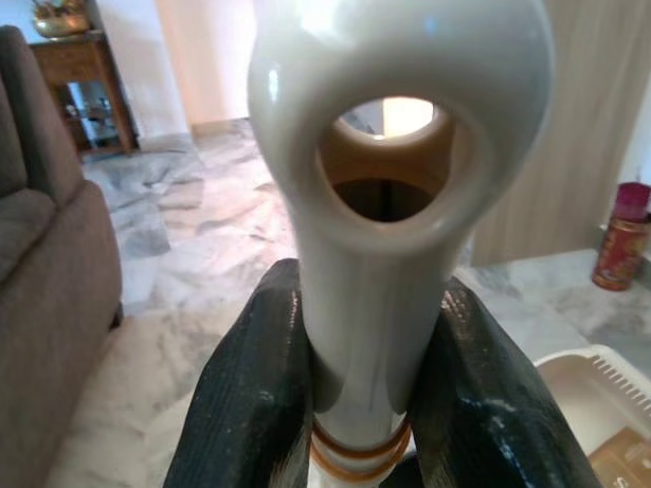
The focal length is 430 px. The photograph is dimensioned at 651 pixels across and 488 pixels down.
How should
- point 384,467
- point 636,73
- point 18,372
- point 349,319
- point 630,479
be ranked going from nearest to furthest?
point 349,319 → point 384,467 → point 630,479 → point 18,372 → point 636,73

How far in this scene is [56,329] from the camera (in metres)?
0.859

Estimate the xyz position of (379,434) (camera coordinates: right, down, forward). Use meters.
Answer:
(0.010, 0.037, 0.083)

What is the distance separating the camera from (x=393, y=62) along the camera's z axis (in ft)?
0.200

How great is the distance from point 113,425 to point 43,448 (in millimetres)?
191

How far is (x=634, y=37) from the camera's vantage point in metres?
1.079

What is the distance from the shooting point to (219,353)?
0.070 metres

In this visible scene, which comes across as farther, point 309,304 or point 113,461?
point 113,461

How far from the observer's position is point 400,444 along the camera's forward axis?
0.089 m

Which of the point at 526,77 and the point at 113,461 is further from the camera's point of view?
the point at 113,461

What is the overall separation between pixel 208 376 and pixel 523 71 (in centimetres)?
6.5

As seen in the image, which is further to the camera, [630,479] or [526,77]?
[630,479]

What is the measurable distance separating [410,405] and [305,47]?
0.205 feet

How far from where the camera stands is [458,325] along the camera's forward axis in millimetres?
68

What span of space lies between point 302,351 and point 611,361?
549mm

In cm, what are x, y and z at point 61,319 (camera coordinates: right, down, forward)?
(-53.9, 15.4, 87.8)

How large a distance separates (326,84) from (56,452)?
104.8cm

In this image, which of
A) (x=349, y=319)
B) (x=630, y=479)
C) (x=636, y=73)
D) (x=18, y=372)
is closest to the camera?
(x=349, y=319)

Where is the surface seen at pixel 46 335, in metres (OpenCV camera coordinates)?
(-0.546, 0.178, 0.837)

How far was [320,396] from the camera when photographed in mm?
75

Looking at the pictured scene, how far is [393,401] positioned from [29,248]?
3.155ft

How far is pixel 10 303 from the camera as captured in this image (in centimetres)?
79.4

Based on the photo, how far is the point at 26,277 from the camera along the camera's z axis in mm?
819
